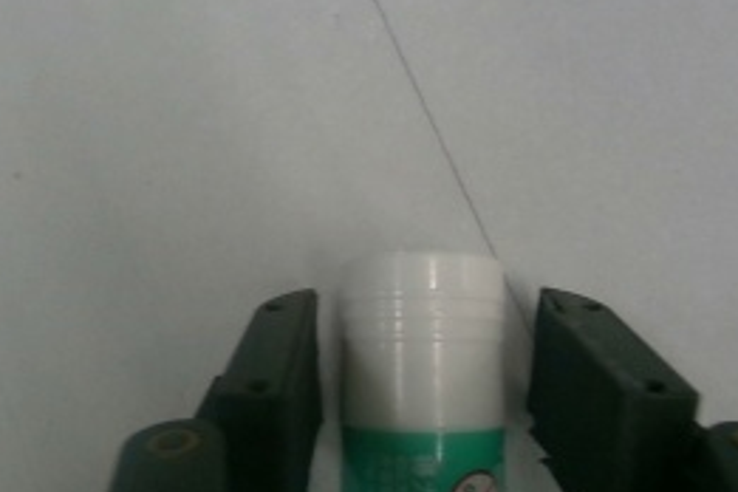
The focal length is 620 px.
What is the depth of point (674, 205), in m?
0.11
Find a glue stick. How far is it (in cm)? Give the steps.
Location: (419, 298)
Edge pixels: (342, 449), (500, 447)
Size in the image = √((500 - 342)² + (449 - 447)²) = 158 px
Real size ≈ 2.2 cm
Distance from the camera = focal length · real size / size in the image = 620 · 2.2 / 158 = 8.6 cm
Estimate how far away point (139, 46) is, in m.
0.12
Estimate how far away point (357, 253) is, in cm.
11.3
